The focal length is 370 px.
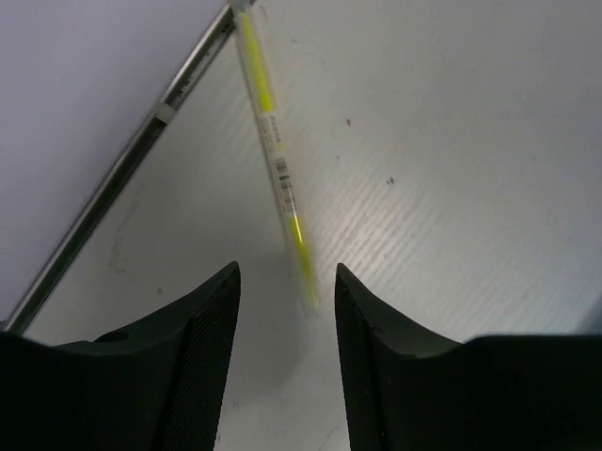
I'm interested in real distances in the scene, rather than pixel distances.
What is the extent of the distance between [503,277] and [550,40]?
0.120 metres

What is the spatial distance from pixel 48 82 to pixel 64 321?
0.363 ft

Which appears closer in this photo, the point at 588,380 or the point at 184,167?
the point at 588,380

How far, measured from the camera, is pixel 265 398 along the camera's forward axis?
7.38 inches

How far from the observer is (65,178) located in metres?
0.165

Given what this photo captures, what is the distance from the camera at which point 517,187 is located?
186mm

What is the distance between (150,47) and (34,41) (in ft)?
0.159

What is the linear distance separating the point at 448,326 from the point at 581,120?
0.125 metres

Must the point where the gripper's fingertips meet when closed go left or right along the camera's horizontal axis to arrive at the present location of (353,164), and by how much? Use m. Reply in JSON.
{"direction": "right", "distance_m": 0.031}

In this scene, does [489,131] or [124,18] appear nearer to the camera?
[124,18]

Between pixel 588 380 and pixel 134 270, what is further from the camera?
pixel 134 270

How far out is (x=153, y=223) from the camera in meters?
0.174

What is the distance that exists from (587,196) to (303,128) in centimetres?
15.2

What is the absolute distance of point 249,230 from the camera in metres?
0.178

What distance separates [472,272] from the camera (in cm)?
18.9

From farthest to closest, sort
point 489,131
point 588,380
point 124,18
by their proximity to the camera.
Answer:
point 489,131
point 124,18
point 588,380

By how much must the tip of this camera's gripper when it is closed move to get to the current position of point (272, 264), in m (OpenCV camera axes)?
(-0.008, 0.000, 0.031)

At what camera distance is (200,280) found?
0.179 m

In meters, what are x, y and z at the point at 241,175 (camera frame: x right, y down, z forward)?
(-0.029, -0.027, 0.175)

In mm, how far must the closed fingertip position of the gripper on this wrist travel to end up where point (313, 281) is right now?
37

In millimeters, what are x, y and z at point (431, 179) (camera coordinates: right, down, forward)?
(65, -25, 182)

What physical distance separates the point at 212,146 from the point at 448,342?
0.137m

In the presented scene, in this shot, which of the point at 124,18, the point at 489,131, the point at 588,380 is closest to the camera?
the point at 588,380

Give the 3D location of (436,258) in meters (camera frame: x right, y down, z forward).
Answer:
(0.069, 0.014, 0.187)

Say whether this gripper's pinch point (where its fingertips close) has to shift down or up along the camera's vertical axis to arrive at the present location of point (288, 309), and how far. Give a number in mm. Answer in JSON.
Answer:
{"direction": "down", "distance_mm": 23}

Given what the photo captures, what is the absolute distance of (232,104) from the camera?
6.75 inches

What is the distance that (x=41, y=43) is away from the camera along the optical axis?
0.520 feet
